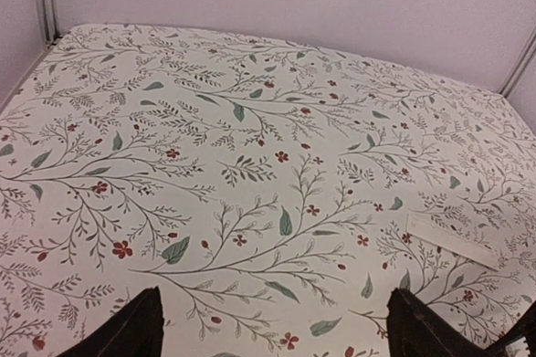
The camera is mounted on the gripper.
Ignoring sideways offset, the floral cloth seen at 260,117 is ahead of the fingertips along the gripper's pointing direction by 0.33 m.
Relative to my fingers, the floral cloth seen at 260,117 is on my left.
